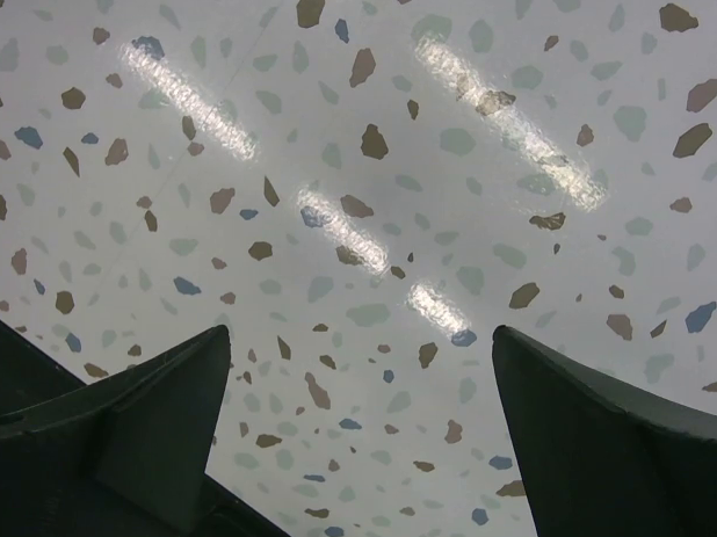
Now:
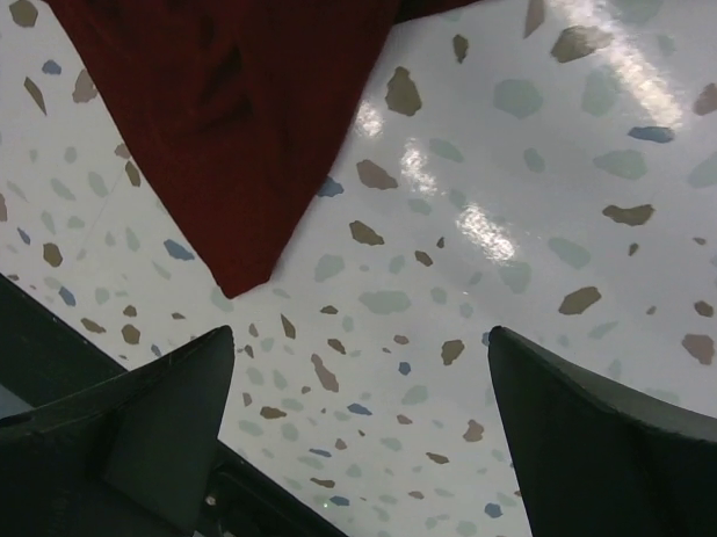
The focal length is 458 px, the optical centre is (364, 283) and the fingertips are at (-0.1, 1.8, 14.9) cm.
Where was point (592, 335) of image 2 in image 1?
[538, 325]
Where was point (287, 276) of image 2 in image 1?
[283, 300]
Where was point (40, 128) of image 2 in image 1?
[71, 188]
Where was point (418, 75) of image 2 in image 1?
[384, 129]
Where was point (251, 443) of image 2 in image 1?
[246, 478]
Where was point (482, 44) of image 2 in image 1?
[428, 106]
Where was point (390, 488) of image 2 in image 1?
[382, 508]
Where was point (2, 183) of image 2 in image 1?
[27, 239]
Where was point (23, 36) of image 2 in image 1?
[68, 115]
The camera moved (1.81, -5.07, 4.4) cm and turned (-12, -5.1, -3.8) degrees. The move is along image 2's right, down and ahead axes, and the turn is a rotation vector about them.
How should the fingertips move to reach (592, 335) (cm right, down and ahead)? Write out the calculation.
Match in image 1: (538, 325)
Lens distortion: small
Without the rotation = (538, 325) rotated by (12, 5.1, 3.8) degrees = (586, 242)
Parallax in y = 242 − 335 = -93 px
Pixels from centre = 242 − 283 = -41 px
Depth = (focal length × move down − pixels from centre × move ahead) ÷ parallax = (458 × (-5.07) − (-41) × 4.4) ÷ (-93) = (-2322.06 − (-180.4)) ÷ (-93) = -2141.66 ÷ (-93) = 23.0 cm
Right of the camera ≈ 11.6 cm
Down from the camera ≈ 2.7 cm
Offset = (right, down, depth) − fingertips = (11.6, 2.7, 23.0) − (-0.1, 1.8, 14.9) = (11.7, 0.9, 8.1) cm
Between the fingers? no
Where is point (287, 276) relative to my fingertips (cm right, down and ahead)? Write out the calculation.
Match in image 1: (283, 300)
Lens distortion: small
Without the rotation = (283, 300) rotated by (12, 5.1, 3.8) degrees = (326, 200)
Parallax in y = 200 − 276 = -76 px
Pixels from centre = 200 − 283 = -83 px
Depth = (focal length × move down − pixels from centre × move ahead) ÷ parallax = (458 × (-5.07) − (-83) × 4.4) ÷ (-76) = (-2322.06 − (-365.2)) ÷ (-76) = -1956.86 ÷ (-76) = 25.7 cm
Right of the camera = (x − centre x) × depth ÷ focal length = (287 − 364) × 25.7 ÷ 458 = -4.3 cm
Down from the camera = (y − centre y) × depth ÷ focal length = (276 − 283) × 25.7 ÷ 458 = -0.4 cm
Offset = (right, down, depth) − fingertips = (-4.3, -0.4, 25.7) − (-0.1, 1.8, 14.9) = (-4.2, -2.2, 10.8) cm
Between the fingers? no
